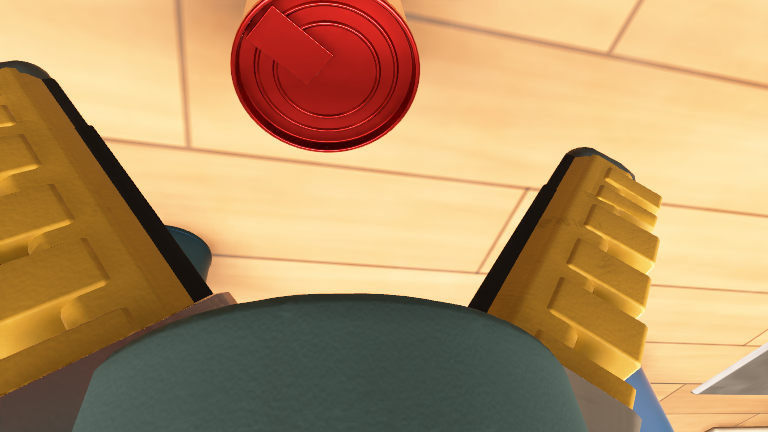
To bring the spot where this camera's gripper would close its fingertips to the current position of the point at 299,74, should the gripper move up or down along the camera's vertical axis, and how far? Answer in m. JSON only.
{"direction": "up", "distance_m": 0.033}

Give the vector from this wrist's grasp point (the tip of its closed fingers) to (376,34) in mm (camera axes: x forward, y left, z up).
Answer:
(33, -11, 44)

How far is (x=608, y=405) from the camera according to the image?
6.3 cm

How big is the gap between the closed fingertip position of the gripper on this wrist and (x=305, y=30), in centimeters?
5.4

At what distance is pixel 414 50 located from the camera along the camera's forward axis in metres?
0.150

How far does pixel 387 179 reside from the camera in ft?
1.018

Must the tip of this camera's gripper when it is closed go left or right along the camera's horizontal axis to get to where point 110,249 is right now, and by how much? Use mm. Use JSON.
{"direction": "left", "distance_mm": 25}

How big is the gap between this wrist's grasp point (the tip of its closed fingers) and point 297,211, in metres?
0.212

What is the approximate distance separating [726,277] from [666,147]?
209 mm

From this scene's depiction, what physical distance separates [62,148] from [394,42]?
10.4 cm

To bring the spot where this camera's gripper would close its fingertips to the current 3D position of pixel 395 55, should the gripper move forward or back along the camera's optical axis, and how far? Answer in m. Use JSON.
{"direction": "forward", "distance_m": 0.038}

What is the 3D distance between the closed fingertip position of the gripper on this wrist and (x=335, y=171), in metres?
0.186

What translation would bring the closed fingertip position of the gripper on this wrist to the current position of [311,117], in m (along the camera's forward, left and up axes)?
(0.053, 0.013, 0.022)

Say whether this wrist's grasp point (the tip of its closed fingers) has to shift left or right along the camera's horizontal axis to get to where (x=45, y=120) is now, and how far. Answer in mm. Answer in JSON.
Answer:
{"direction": "left", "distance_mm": 44}

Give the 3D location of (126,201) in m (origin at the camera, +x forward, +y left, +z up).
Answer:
(0.075, 0.041, 0.002)

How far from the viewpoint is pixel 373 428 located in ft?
0.125

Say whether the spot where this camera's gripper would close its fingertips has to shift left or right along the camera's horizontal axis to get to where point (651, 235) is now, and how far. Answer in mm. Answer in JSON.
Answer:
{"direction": "right", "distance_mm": 67}

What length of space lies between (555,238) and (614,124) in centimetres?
24.3

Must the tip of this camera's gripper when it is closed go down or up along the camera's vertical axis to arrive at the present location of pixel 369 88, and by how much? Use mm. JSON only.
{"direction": "up", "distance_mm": 31}

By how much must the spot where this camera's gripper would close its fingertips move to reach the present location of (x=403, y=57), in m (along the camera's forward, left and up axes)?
(0.039, -0.020, 0.039)
